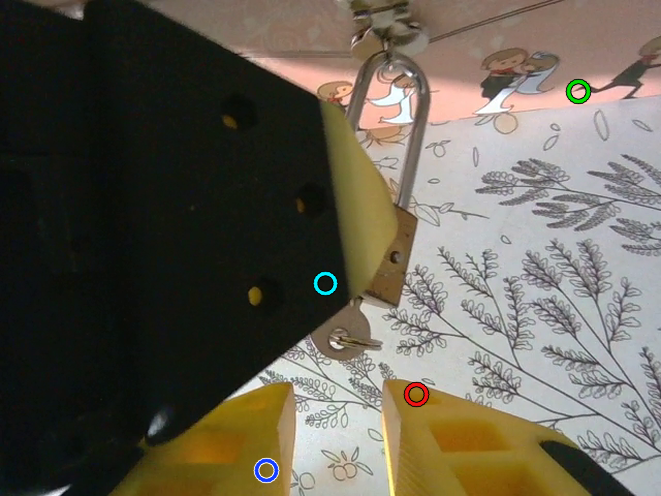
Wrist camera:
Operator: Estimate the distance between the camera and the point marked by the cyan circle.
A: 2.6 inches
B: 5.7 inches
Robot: A
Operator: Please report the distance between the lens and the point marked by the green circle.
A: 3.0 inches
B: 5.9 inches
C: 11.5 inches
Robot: B
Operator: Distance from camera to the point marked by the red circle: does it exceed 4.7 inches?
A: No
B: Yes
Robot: A
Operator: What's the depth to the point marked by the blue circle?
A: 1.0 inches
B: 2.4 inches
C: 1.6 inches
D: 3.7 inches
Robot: B
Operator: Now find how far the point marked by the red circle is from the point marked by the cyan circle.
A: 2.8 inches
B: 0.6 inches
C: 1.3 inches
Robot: C
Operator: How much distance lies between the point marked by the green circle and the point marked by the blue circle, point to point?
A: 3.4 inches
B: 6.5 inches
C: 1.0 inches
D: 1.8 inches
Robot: B
